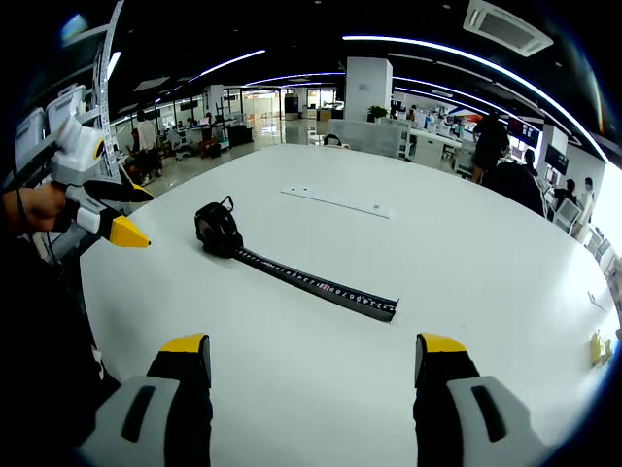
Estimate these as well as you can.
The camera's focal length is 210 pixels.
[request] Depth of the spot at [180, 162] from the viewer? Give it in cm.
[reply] 375.0 centimeters.
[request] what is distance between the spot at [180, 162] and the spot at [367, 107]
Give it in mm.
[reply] 4724 millimeters.
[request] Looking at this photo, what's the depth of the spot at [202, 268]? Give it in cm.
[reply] 31.8 centimeters.
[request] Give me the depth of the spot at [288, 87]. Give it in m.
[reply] 4.835 meters.
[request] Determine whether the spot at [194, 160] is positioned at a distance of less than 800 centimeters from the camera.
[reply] Yes.
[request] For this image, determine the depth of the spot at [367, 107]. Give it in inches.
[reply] 168.5 inches.
